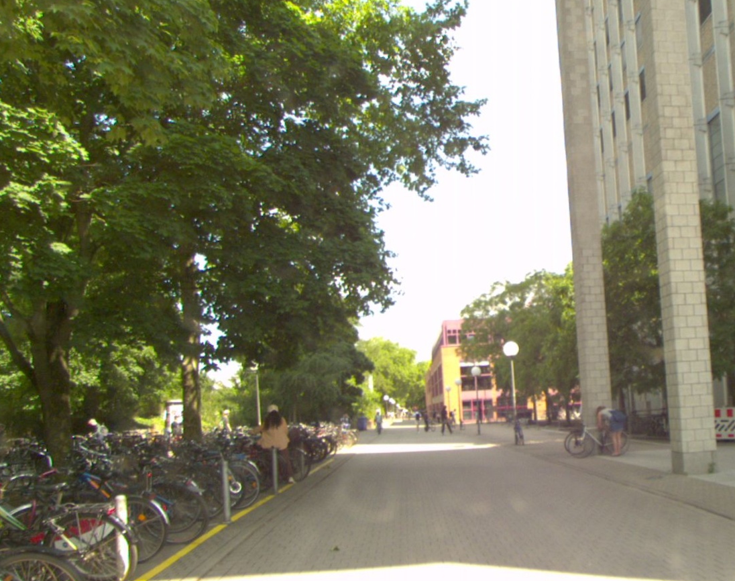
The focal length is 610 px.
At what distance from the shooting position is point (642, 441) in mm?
19369

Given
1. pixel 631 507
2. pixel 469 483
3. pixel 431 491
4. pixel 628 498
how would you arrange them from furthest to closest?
pixel 469 483 > pixel 431 491 > pixel 628 498 > pixel 631 507

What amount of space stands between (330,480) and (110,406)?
22900 millimetres

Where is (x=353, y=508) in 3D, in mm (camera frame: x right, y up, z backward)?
(-189, -3511, -9762)

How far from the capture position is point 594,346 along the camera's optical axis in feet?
49.7

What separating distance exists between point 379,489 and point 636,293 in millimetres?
11780

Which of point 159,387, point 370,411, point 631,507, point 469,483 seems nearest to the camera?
point 631,507

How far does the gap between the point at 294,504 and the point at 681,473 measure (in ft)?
22.3

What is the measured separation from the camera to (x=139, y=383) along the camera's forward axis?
31.3m

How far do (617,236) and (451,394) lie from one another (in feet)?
176

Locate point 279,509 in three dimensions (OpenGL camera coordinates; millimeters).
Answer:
(-1352, -3541, -10017)

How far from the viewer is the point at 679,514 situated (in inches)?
280

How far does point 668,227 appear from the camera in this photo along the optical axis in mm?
10151

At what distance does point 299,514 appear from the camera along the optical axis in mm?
9513

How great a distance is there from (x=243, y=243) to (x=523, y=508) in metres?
6.45

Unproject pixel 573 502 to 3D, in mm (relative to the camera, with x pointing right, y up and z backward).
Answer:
(3221, -3262, -8752)

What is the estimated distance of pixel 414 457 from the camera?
19.9 meters

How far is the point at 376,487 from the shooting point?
12392 mm

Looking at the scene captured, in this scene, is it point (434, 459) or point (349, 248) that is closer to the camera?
point (349, 248)

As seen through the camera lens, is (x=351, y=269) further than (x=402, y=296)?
No

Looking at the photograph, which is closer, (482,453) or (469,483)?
(469,483)

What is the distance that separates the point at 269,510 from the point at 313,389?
34130 millimetres

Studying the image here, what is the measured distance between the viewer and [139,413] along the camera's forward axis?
41.2m
